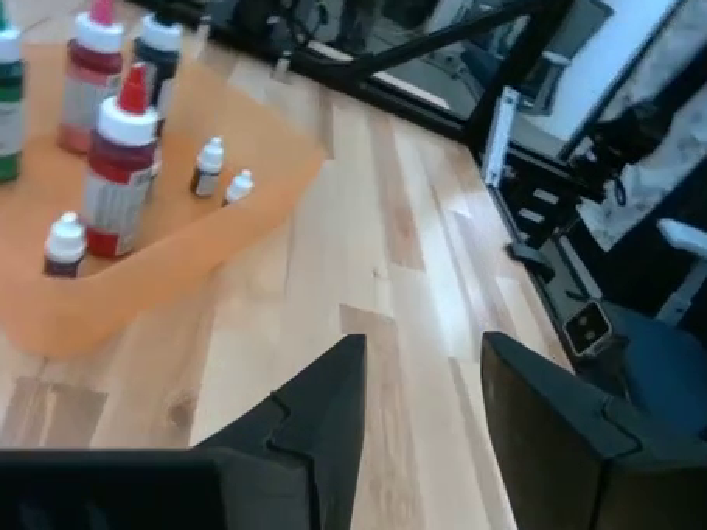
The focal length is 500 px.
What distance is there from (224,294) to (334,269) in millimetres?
103

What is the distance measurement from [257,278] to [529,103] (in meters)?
3.490

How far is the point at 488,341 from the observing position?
3.99 inches

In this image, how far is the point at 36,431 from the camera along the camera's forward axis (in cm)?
23.8

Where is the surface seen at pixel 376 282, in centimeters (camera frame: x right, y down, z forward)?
(2.1, 1.5, 43.2)

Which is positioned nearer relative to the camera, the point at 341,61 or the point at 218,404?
the point at 218,404

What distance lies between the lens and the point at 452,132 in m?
0.799

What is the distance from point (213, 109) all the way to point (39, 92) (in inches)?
5.14

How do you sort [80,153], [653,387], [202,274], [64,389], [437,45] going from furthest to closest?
[653,387] > [437,45] > [80,153] > [202,274] > [64,389]

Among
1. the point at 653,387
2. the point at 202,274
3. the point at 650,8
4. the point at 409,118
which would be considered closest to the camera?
the point at 202,274

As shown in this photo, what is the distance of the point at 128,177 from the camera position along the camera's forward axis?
29.3cm

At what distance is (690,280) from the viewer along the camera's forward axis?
134.3cm

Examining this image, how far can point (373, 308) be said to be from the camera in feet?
1.327

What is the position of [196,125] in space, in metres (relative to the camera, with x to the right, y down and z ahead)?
(-0.141, -0.126, 0.464)

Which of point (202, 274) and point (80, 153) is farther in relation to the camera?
point (80, 153)

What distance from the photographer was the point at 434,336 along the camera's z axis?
40.9cm

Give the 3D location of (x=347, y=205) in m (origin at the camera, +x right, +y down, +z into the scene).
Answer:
(-0.005, -0.059, 0.507)

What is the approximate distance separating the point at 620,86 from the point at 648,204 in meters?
1.037

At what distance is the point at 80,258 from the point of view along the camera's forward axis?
28.8 cm

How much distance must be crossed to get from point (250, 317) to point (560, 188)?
696mm

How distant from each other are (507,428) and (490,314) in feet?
1.298

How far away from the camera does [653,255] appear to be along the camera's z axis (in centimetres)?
227.5

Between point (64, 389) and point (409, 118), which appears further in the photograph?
point (409, 118)
